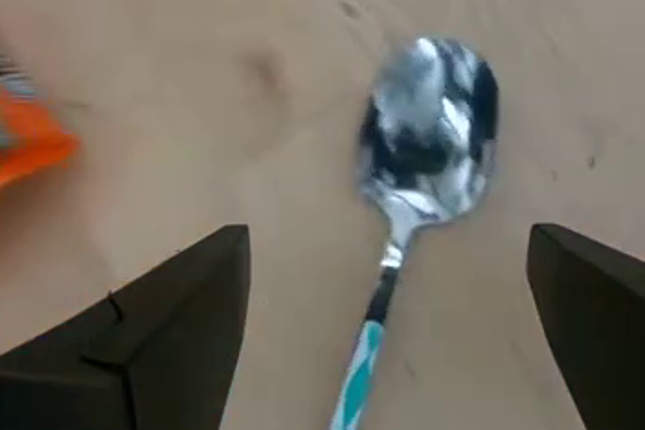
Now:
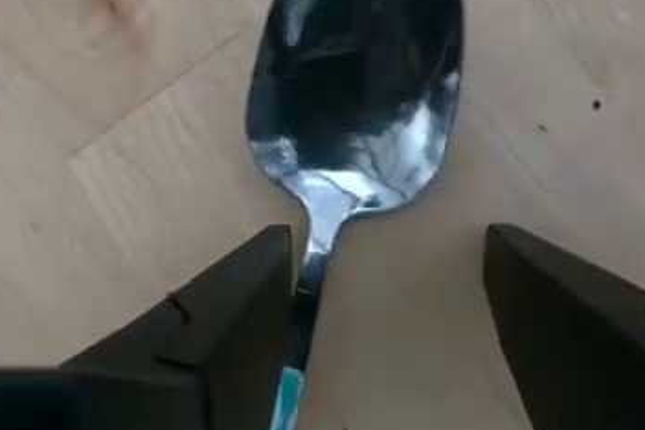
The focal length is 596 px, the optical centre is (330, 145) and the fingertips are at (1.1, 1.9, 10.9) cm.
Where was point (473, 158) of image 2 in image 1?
[506, 191]
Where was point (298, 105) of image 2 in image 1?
[390, 149]
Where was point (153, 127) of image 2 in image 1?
[289, 157]
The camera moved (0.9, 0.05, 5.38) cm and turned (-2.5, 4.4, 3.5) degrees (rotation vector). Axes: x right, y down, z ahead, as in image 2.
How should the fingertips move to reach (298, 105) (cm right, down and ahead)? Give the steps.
Match in image 1: (390, 149)
Lens distortion: small
Without the rotation = (390, 149) rotated by (2.5, -4.4, -3.5) degrees = (343, 121)
Shift in x = 343 - 298 = 45 px
Pixels from centre = 343 - 330 = 13 px
Depth = (focal length * move right - pixels from centre * move ahead) / shift = (596 * 0.9 - 13 * 5.38) / 45 = (536.4 - 69.94) / 45 = 466.46 / 45 = 10.4 cm
Right of the camera = (x - centre x) * depth / focal length = (298 - 330) * 10.4 / 596 = -0.6 cm
Down from the camera = (y - centre y) * depth / focal length = (105 - 145) * 10.4 / 596 = -0.7 cm
From the fingertips = (right, down, depth) - fingertips = (-0.6, -0.7, 10.4) - (1.1, 1.9, 10.9) = (-1.7, -2.6, -0.5) cm
Between the fingers? no
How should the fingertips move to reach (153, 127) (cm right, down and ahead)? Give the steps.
Match in image 1: (289, 157)
Lens distortion: small
Without the rotation = (289, 157) rotated by (2.5, -4.4, -3.5) degrees = (243, 135)
Shift in x = 243 - 153 = 90 px
Pixels from centre = 243 - 330 = -87 px
Depth = (focal length * move right - pixels from centre * move ahead) / shift = (596 * 0.9 - (-87) * 5.38) / 90 = (536.4 - (-468.06)) / 90 = 1004.46 / 90 = 11.2 cm
Right of the camera = (x - centre x) * depth / focal length = (153 - 330) * 11.2 / 596 = -3.3 cm
Down from the camera = (y - centre y) * depth / focal length = (127 - 145) * 11.2 / 596 = -0.3 cm
From the fingertips = (right, down, depth) - fingertips = (-3.3, -0.3, 11.2) - (1.1, 1.9, 10.9) = (-4.4, -2.2, 0.3) cm
Between the fingers? no
